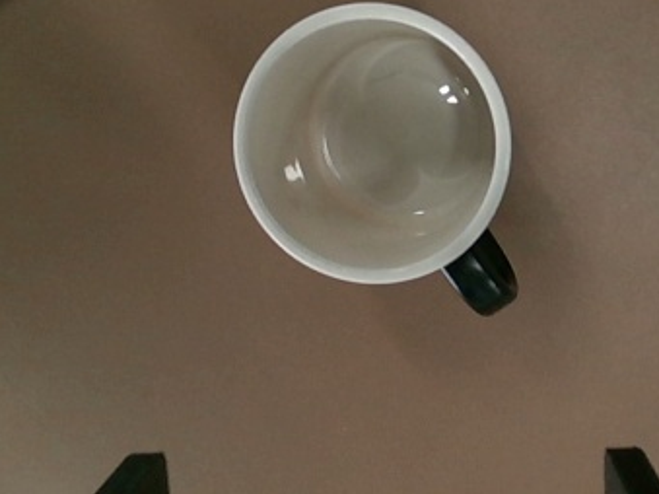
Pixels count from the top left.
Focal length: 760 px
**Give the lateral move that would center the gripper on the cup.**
Left 0.018 meters

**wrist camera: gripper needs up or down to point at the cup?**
Up

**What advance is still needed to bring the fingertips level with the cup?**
0.182 meters

